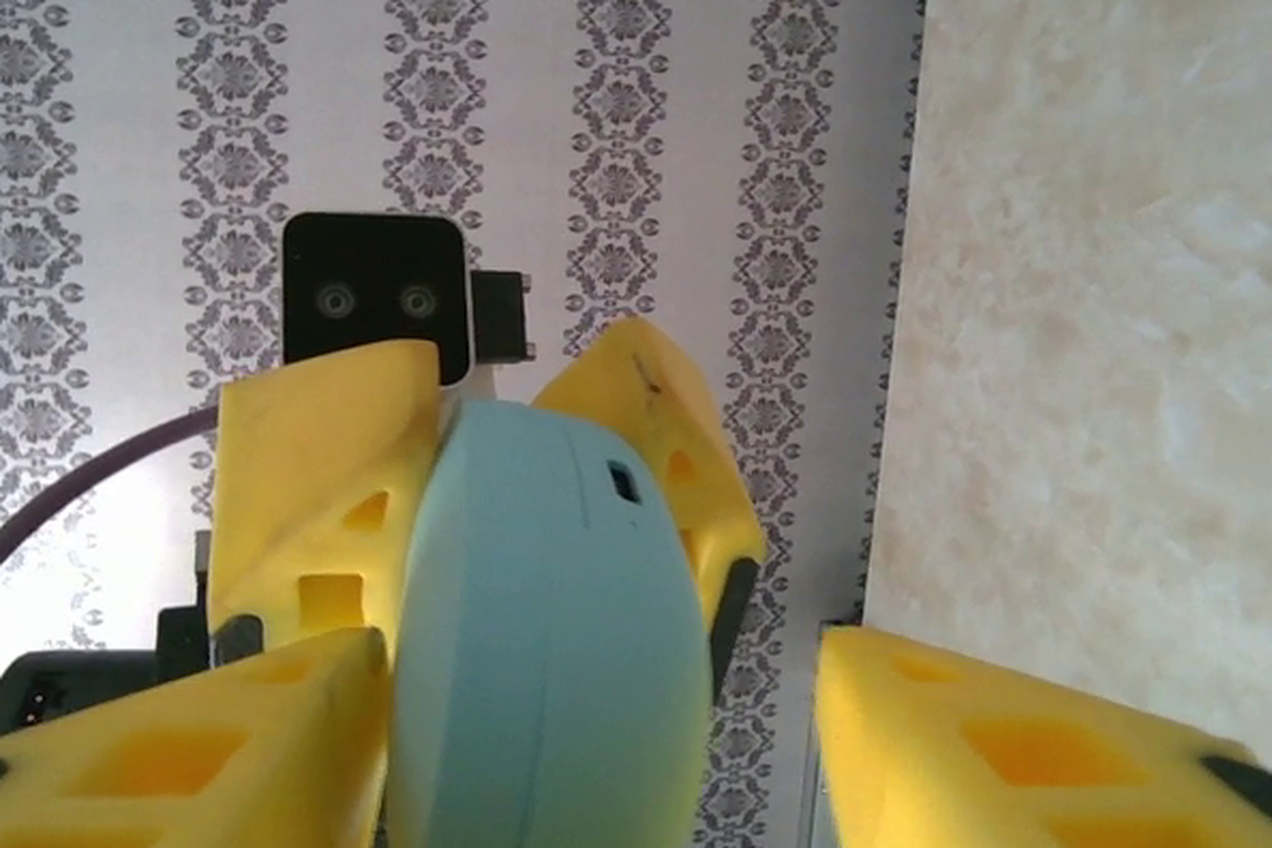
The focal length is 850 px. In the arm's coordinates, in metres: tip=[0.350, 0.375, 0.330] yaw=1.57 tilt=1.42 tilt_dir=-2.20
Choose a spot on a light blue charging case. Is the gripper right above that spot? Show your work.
Light blue charging case: pixel (536, 641)
Going straight down, the gripper lands: right of the picture
Error right in the picture ≈ 0.012 m, after correcting for the viewing angle (in raw pixels, the point is left of the landing spot)
Error up in the picture ≈ 0.005 m
Picture right, in the arm's axes = (cos(yaw), sin(yaw)) = (cos(1.57), sin(1.57)) = (0.001, 1.000)
Picture up, in the arm's axes = (-sin(yaw), cos(yaw)) = (-1.000, 0.001)
Move = error right × picture right + error up × picture up = 0.012 × (0.001, 1.000) + 0.005 × (-1.000, 0.001) = (-0.005, 0.012) m
Goal = tip + move = (0.350, 0.375) + (-0.005, 0.012) = (0.345, 0.387) m
Distance to move = √((-0.005)² + 0.012²) = 0.013 m
Lined up (within 0.02 m)? 0.013 < 0.02, so yes
